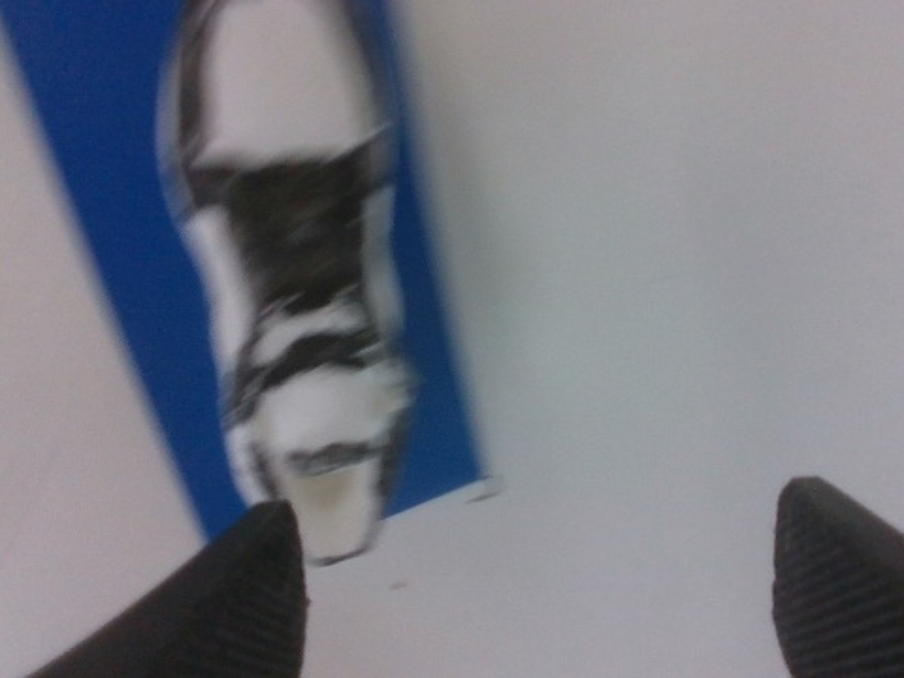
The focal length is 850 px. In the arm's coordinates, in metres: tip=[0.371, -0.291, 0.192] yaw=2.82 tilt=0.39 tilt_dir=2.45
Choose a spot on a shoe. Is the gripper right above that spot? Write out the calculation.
Shoe: at (298, 283)
Where the gripper would land: (359, 242)
Gap right in the picture ≈ -0.017 m
Gap up in the picture ≈ -0.008 m
Picture right, in the arm's axes = (cos(yaw), sin(yaw)) = (cos(2.82), sin(2.82)) = (-0.949, 0.316)
Picture up, in the arm's axes = (-sin(yaw), cos(yaw)) = (-0.316, -0.949)
Move = gap right · picture right + gap up · picture up = -0.017 · (-0.949, 0.316) + (-0.008) · (-0.316, -0.949) = (0.019, 0.002) m
New position = tip + move = (0.371, -0.291) + (0.019, 0.002) = (0.390, -0.289) m
Length of the move = √(0.019² + 0.002²) = 0.019 m
Lined up (within 0.02 m)? 0.019 < 0.02, so yes
